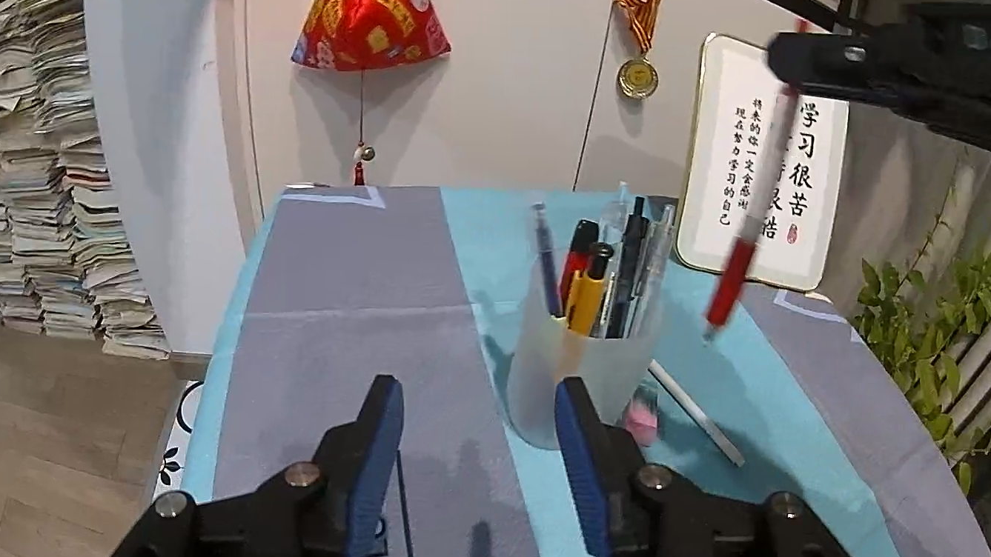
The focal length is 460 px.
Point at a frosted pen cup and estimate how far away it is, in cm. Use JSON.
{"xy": [550, 353], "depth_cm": 21.0}
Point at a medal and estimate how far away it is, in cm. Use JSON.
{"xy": [637, 75], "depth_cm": 62.6}
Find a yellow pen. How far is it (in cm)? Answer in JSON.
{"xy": [587, 289], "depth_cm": 18.4}
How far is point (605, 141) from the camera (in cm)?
70.6
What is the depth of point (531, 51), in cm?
60.0
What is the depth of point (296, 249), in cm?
36.8
